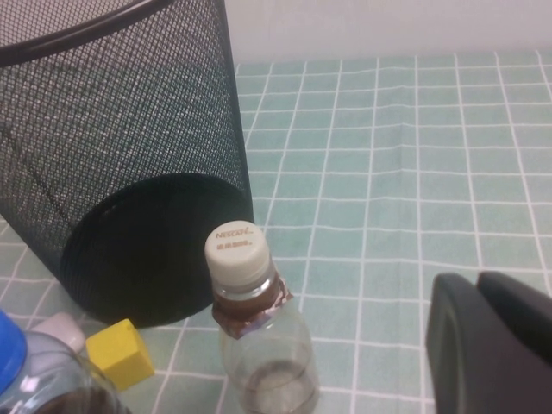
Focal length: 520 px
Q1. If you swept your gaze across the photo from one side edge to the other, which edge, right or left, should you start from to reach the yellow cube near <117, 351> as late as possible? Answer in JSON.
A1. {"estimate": "right"}

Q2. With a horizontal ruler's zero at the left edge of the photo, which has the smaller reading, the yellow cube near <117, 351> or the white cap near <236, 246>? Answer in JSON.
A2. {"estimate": "the yellow cube"}

